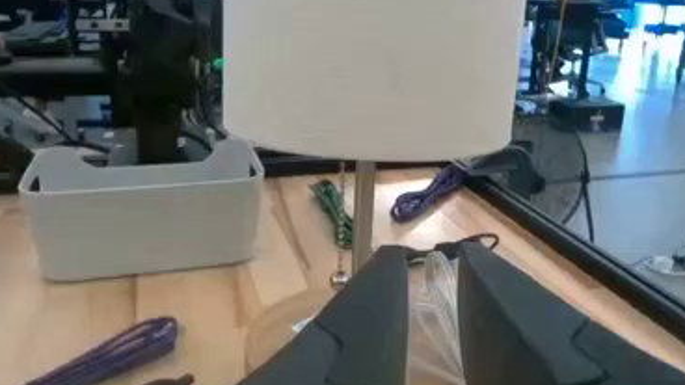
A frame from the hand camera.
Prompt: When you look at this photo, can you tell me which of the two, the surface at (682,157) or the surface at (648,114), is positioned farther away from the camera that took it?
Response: Farther: the surface at (648,114)

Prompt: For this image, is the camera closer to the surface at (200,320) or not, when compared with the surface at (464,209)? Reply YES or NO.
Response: YES

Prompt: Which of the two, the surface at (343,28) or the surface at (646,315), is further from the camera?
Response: The surface at (646,315) is farther.

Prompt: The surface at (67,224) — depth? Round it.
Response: Around 50 centimetres.

